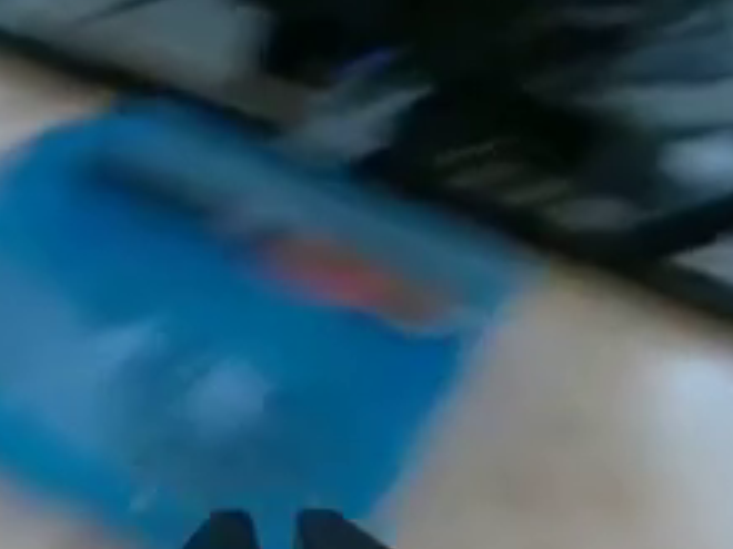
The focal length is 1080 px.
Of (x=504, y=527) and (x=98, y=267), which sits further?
(x=98, y=267)

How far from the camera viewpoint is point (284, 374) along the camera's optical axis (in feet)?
1.40

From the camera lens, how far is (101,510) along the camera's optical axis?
0.31m

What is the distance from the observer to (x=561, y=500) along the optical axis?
1.397ft

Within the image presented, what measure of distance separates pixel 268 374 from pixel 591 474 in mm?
139

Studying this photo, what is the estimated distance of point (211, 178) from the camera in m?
0.56

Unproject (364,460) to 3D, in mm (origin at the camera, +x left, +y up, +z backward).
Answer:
(2, -67, -392)

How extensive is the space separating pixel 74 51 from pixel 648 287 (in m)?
0.40

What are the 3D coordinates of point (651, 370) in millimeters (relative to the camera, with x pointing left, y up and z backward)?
(-142, -51, -586)

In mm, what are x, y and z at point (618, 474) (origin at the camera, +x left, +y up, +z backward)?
(-101, -83, -464)

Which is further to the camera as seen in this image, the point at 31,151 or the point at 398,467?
the point at 31,151

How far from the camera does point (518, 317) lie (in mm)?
589

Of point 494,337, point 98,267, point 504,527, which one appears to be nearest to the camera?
point 504,527

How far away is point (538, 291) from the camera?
0.64 metres

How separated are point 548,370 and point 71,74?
1.246ft

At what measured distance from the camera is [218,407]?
0.39 meters

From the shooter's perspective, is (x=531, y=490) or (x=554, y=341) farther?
(x=554, y=341)

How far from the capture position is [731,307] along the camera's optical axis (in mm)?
700

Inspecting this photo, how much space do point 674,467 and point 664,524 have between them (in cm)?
5.6

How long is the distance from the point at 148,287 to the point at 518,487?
0.17m

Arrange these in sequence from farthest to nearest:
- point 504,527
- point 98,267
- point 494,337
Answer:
1. point 494,337
2. point 98,267
3. point 504,527

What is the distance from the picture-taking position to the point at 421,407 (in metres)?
0.44

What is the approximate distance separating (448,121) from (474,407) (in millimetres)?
292
